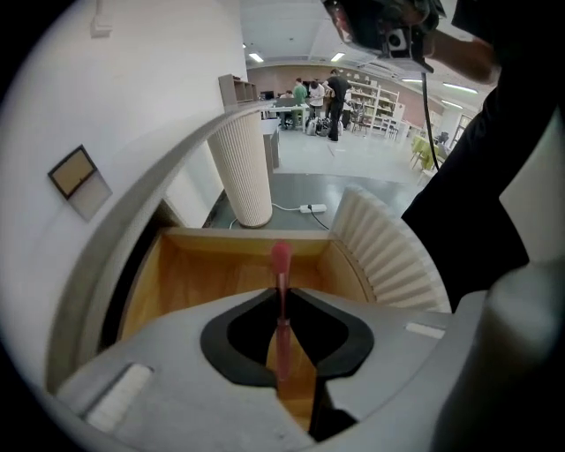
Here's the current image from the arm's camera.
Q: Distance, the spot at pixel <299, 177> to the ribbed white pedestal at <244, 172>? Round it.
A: 84 cm
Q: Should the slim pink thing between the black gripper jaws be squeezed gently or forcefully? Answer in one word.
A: Gently
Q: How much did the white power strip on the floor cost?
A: The photo can't tell me that.
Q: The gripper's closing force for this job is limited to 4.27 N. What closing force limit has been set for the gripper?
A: 4.27 N
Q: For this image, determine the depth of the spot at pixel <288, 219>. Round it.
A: 102 cm
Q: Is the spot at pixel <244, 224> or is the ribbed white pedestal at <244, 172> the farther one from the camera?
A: the spot at pixel <244, 224>
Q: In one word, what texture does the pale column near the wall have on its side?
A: Ribbed
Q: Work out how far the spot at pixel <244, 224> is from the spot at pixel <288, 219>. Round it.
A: 33 cm
